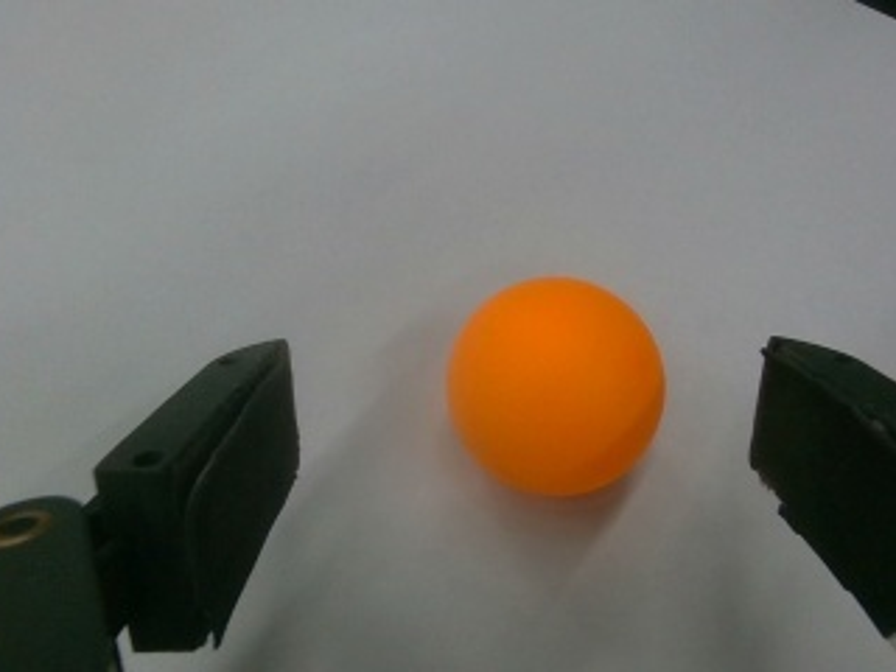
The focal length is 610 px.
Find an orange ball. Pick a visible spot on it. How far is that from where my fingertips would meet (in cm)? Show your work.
Where the fingertips would meet: pixel (517, 376), depth ≈ 11.4 cm
Orange ball: pixel (558, 376), depth ≈ 9.7 cm
Ahead = object depth − fingertip depth = 9.7 − 11.4 = -1.7 cm
Right of the fingertips ≈ 0.5 cm
Down from the fingertips ≈ -0.1 cm
Distance = √(ahead² + right² + down²) = √((-1.7)² + 0.5² + (-0.1)²) = 1.8 cm
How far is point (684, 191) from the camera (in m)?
0.177
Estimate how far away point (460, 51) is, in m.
0.204
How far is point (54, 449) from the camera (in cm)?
11.5
